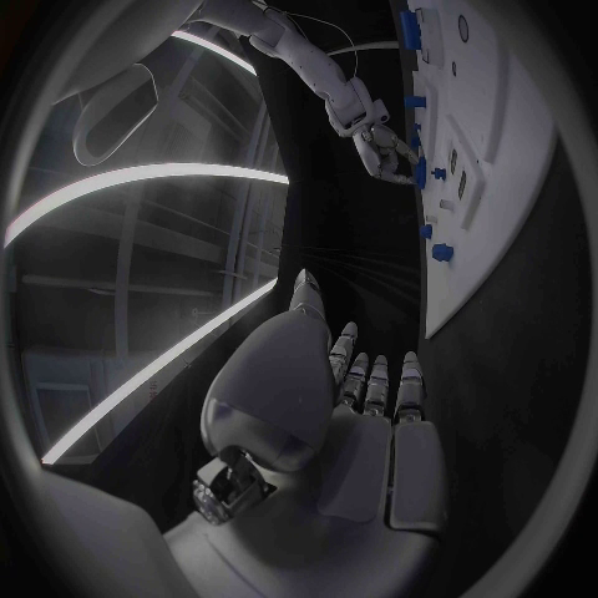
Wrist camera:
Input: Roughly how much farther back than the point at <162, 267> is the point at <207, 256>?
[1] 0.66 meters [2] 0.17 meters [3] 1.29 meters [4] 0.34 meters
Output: [4]
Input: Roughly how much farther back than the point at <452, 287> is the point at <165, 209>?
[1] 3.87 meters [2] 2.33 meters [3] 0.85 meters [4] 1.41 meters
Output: [4]
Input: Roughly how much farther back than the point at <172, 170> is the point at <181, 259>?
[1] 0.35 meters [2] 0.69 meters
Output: [2]
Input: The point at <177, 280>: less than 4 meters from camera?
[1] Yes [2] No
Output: [1]
